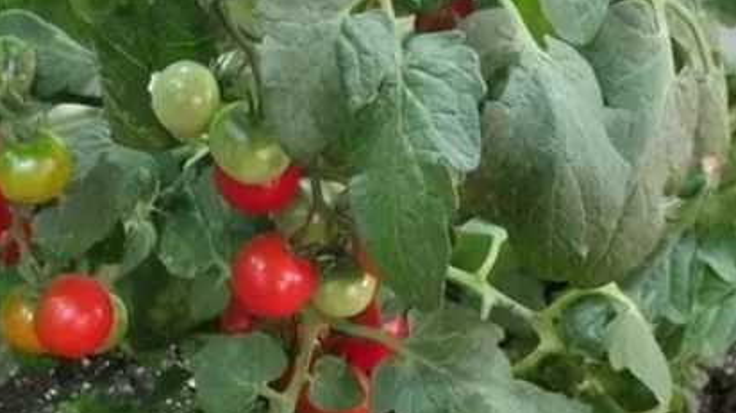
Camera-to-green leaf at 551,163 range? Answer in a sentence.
Looking through the camera, the green leaf at 551,163 is about 26.7 inches away.

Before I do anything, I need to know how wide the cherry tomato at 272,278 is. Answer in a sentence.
To grasp the cherry tomato at 272,278, the gripper must open about 1.0 inches.

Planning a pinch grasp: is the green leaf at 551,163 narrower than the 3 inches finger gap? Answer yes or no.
yes

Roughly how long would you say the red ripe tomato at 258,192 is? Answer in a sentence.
In real life, the red ripe tomato at 258,192 is about 0.9 inches long.

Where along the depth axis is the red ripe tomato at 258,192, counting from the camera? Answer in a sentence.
The picture puts the red ripe tomato at 258,192 at a depth of 27.6 inches.

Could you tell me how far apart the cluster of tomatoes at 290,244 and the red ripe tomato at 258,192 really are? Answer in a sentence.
From the cluster of tomatoes at 290,244 to the red ripe tomato at 258,192 it is 2.0 inches.

